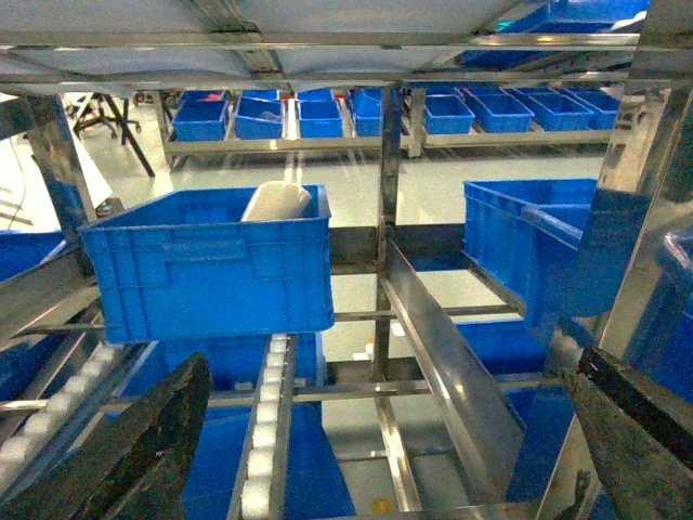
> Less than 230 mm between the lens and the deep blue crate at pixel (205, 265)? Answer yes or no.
No.
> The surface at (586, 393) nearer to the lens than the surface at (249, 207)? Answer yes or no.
Yes.
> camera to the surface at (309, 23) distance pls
About 329 mm.
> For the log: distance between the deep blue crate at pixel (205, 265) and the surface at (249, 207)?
About 253 mm.
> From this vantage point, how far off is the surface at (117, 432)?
About 73 mm.
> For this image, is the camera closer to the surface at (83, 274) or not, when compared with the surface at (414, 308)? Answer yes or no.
No.
